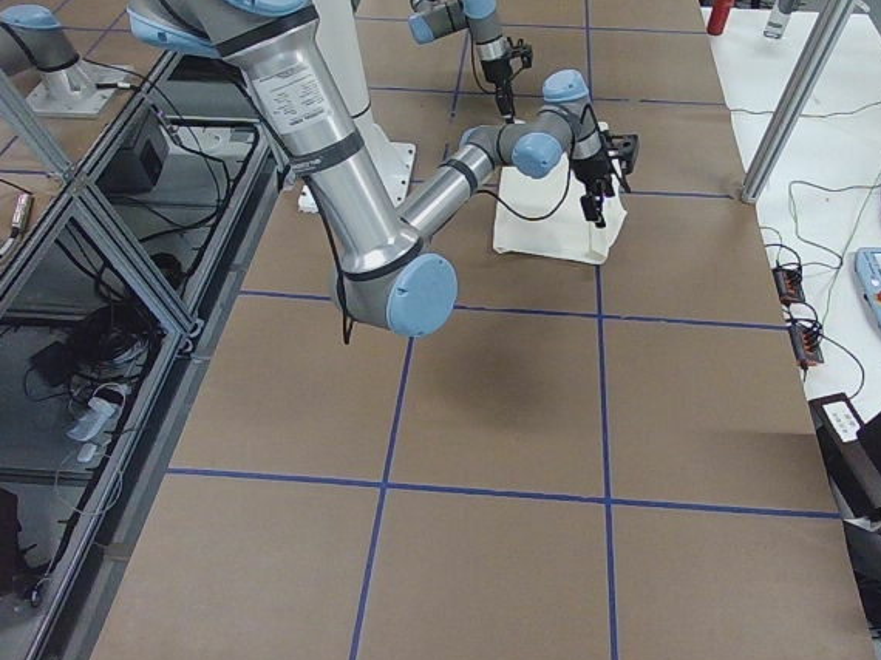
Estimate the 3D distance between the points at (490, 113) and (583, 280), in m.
0.658
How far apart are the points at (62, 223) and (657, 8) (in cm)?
198.4
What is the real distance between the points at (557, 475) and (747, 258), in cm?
71.1
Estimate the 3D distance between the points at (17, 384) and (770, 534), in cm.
233.4
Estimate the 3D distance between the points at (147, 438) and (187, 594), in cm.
123.9
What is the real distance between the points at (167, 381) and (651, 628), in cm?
181.8
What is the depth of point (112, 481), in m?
1.769
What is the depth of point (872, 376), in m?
1.273
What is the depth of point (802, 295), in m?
1.380
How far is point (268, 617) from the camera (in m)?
0.901
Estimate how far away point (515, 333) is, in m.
1.215
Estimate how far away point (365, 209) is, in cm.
70.8
